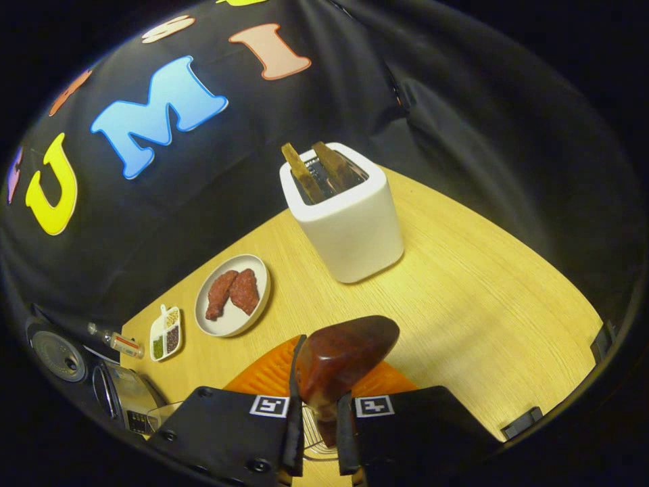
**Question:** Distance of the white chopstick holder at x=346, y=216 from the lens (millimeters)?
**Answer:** 228 mm

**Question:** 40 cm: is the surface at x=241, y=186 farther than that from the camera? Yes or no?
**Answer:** Yes

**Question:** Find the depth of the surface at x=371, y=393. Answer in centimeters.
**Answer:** 7.3 cm

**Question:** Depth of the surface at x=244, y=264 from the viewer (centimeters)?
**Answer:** 45.0 cm

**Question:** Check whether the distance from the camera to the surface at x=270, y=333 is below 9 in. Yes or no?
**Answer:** No

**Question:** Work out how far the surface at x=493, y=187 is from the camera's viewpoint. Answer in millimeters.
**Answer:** 514 mm

